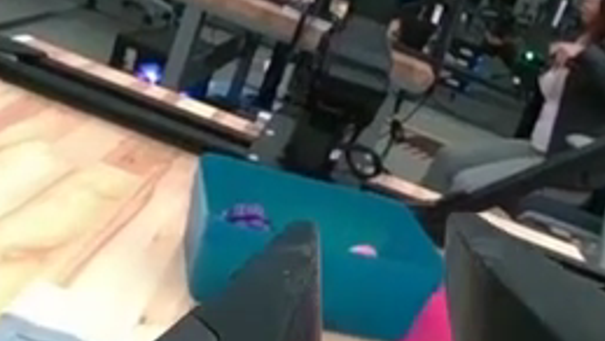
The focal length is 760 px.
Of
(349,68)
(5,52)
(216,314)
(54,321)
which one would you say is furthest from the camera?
(5,52)

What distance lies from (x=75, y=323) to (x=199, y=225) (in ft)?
0.391

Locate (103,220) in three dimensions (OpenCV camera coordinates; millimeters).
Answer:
(-152, 38, 587)

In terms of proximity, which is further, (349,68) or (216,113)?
(216,113)

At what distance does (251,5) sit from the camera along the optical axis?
1988 millimetres

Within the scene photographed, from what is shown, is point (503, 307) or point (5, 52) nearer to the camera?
point (503, 307)

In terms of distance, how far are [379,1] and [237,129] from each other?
0.235 meters

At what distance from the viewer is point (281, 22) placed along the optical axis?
199.7cm

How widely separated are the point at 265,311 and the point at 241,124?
2.729ft

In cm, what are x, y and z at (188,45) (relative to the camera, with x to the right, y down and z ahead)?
(-31.9, -35.2, 210.3)

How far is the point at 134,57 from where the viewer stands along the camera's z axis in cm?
266.7

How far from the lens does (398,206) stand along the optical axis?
65.2 cm

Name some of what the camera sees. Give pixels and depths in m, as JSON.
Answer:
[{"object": "tub", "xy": [370, 297], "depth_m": 0.550}]

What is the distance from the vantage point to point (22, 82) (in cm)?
79.3

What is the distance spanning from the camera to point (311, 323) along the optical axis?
0.281ft

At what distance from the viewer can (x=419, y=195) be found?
34.67 inches

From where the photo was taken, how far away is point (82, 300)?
48.3 centimetres

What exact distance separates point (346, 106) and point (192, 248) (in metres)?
0.277
